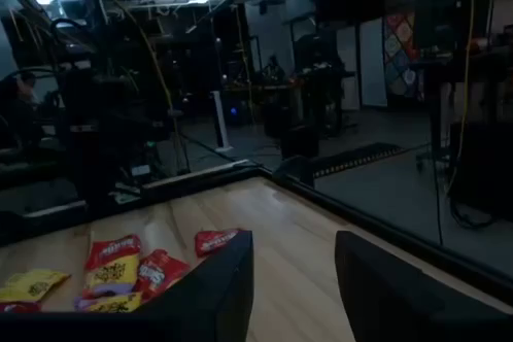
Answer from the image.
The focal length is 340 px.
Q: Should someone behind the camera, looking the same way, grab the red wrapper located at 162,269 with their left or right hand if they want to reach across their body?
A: Right
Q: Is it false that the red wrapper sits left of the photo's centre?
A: No
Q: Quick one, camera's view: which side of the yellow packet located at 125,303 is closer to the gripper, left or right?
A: Right
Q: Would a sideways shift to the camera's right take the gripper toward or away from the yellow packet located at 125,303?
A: Away from
